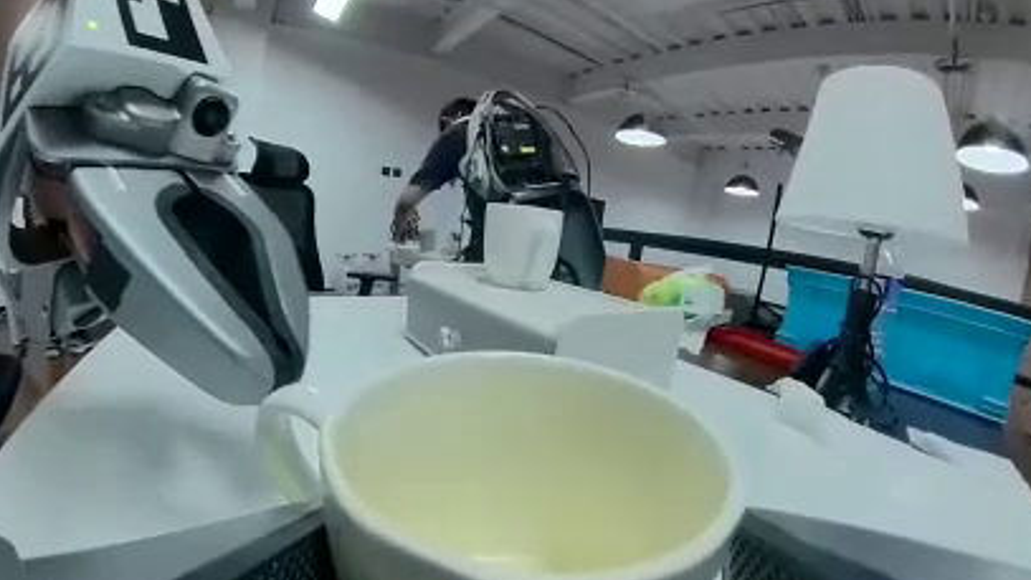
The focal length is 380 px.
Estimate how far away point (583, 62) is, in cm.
392.8
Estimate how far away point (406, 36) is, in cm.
322.5
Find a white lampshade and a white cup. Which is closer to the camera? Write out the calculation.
White lampshade: pixel (872, 165), depth ≈ 26.9 cm
White cup: pixel (518, 234), depth ≈ 35.1 cm
Comparison: 26.9 < 35.1
Answer: white lampshade
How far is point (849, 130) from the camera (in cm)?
28.8
